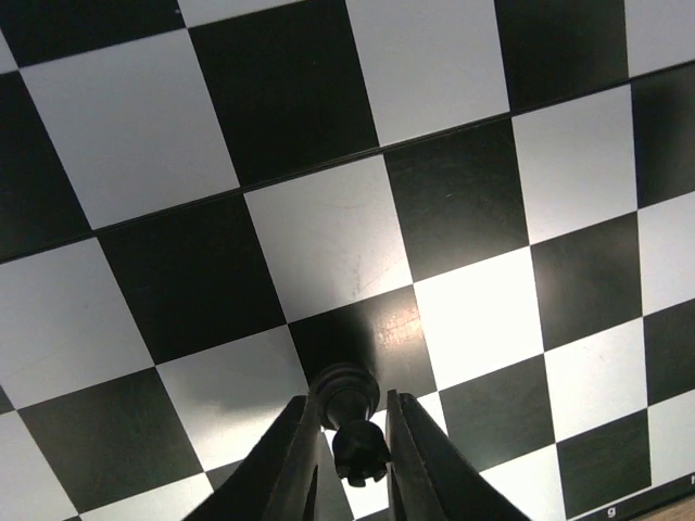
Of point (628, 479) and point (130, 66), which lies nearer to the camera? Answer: Point (130, 66).
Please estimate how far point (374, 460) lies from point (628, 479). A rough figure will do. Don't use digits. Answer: One hundred seven millimetres.
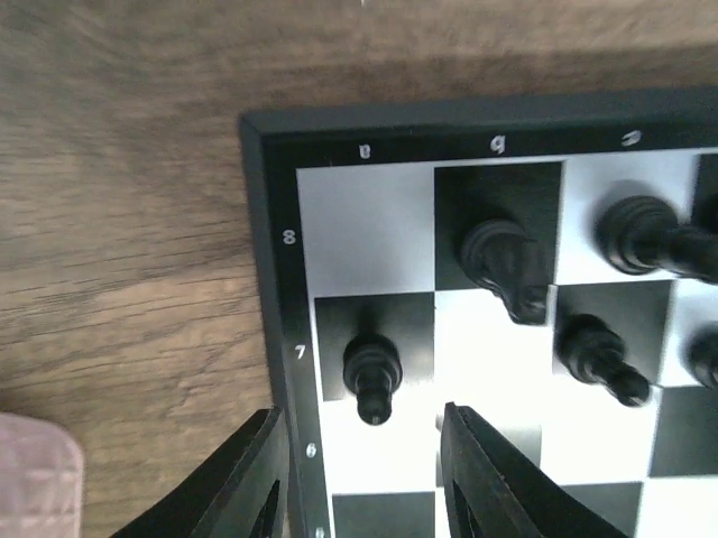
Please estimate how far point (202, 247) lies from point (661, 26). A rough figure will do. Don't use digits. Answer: One hundred thirty-seven millimetres.
